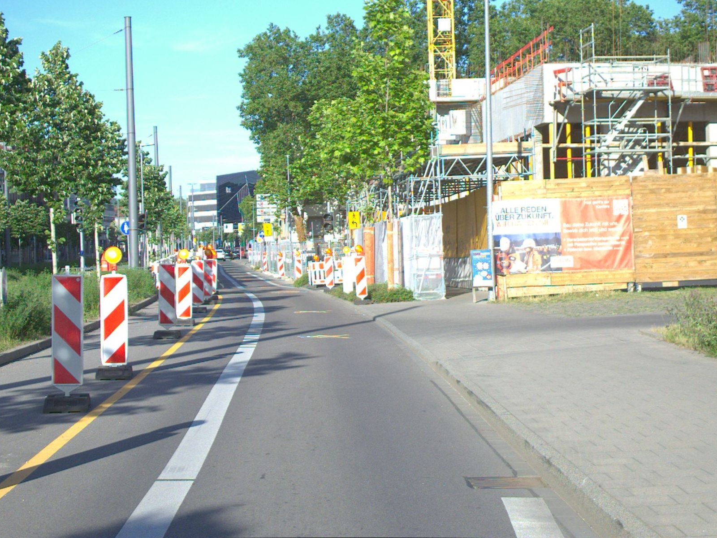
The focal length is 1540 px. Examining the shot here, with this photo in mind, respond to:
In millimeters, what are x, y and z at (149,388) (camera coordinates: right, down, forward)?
(-2308, 1302, 16911)

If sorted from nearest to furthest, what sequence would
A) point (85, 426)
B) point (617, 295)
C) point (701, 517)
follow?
point (701, 517) < point (85, 426) < point (617, 295)

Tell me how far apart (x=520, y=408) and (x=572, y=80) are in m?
40.3

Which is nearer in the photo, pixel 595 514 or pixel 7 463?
pixel 595 514

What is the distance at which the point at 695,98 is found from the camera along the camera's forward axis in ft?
171

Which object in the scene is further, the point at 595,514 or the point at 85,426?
the point at 85,426

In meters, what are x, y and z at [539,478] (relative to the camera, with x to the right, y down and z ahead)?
(1.25, 1.43, 10.58)

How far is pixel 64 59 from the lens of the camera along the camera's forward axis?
35.4 metres

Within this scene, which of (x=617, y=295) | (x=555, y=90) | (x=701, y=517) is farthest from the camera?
(x=555, y=90)

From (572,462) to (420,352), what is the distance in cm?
1258

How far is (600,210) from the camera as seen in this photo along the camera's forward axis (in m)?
36.1

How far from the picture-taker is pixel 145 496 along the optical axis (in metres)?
9.75

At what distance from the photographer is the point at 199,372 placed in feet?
62.8

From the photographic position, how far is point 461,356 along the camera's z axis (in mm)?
20783

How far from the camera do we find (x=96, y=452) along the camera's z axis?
38.8 ft

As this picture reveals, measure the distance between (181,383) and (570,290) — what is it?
19.8 m

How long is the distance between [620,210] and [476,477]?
26.3 m

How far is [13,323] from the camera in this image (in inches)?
904

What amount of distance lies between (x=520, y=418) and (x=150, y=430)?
317cm

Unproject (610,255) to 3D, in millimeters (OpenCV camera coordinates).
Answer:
(5924, -308, 36134)

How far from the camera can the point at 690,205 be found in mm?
36134

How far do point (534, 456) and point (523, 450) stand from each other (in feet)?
2.09

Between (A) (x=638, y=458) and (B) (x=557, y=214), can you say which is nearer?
(A) (x=638, y=458)
